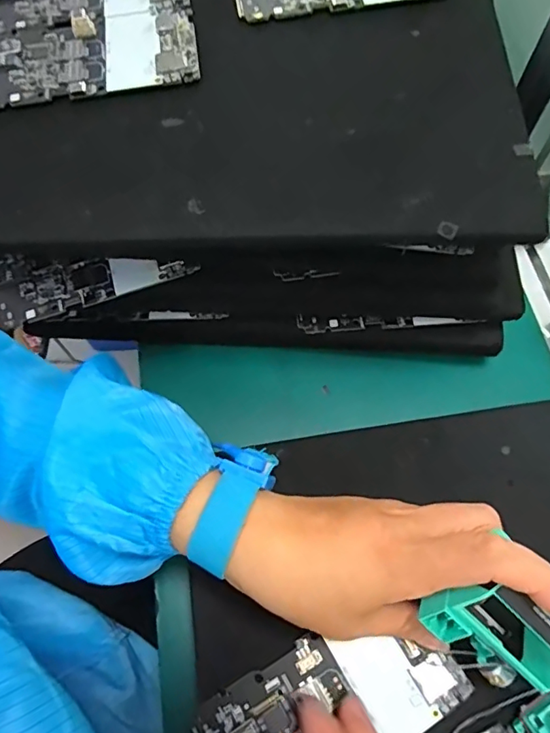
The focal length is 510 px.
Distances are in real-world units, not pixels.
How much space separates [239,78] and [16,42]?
0.141 metres

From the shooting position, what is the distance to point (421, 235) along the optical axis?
0.258 meters

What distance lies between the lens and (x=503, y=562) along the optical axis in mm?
204

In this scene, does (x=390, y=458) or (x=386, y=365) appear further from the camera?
(x=386, y=365)

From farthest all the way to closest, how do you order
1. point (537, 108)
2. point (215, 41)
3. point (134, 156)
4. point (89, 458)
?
point (537, 108) > point (215, 41) > point (134, 156) > point (89, 458)

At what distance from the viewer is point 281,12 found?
1.056 feet

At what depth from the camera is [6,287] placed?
0.323 metres

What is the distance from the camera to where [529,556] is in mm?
206

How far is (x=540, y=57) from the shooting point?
1.130 feet

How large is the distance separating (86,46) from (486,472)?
0.354 meters

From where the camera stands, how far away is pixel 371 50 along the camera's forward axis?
0.316m

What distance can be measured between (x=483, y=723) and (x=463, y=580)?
10.6cm

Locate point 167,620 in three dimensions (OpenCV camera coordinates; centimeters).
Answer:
(-6.5, 15.3, 30.7)

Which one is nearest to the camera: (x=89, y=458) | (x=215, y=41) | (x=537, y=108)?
(x=89, y=458)

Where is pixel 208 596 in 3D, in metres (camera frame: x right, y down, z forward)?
(-0.037, 0.129, 0.286)

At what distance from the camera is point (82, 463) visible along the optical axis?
24.5 cm

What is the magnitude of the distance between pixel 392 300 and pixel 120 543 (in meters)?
0.215

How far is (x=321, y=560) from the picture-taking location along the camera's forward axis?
230mm

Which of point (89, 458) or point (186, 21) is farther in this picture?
point (186, 21)

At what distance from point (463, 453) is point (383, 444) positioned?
4.9 cm

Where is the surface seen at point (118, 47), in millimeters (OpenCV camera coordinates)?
(-96, -195, 316)

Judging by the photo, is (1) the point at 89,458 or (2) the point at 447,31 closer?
(1) the point at 89,458
